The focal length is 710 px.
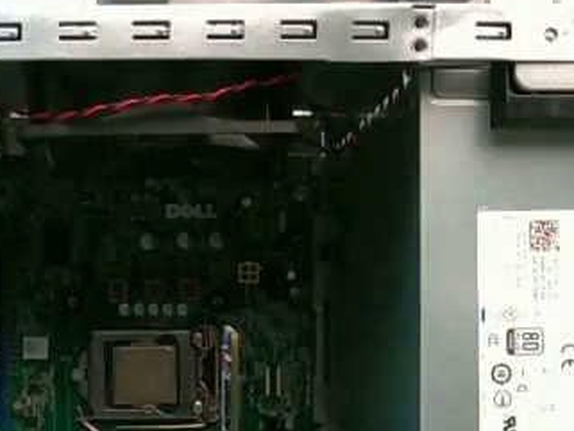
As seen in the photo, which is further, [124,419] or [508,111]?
[124,419]

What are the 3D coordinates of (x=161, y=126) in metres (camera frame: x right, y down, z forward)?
(-0.040, -0.028, 0.226)

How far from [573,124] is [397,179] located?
57 millimetres

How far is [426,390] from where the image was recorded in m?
0.232

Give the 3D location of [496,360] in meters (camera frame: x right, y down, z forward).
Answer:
(0.067, 0.047, 0.236)

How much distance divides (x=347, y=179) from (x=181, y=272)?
0.096 m

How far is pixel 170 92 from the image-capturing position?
0.228m

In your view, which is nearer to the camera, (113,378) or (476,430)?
(476,430)

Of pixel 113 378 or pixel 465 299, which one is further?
pixel 113 378

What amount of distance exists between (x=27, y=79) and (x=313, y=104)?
12.4 centimetres

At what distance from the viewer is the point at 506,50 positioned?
233mm

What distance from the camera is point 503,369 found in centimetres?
23.6

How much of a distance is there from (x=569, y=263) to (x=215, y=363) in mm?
181

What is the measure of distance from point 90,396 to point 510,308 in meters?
0.210

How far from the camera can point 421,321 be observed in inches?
9.22

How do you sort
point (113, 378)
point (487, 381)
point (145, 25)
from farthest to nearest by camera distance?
point (113, 378) → point (487, 381) → point (145, 25)

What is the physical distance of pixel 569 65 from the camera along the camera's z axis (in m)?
0.236

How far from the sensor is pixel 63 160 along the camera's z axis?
28.4 cm

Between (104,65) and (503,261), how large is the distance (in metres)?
0.141

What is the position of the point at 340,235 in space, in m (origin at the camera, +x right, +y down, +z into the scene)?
(0.026, 0.010, 0.359)

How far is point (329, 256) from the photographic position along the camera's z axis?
37.8cm

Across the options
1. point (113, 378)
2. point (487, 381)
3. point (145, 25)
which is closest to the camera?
point (145, 25)

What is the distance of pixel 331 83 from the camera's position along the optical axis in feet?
0.861
